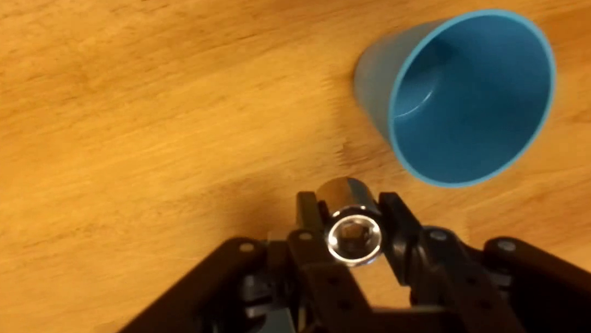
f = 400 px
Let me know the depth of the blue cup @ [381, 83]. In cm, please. 18.5cm or so.
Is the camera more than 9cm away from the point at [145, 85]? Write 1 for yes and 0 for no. 1
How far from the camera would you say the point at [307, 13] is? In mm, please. Looks like 230mm.
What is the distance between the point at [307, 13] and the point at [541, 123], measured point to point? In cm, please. I get 13.2cm.
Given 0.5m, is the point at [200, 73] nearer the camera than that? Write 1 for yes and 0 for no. 1
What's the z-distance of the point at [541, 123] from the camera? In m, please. Maybe 0.181m.
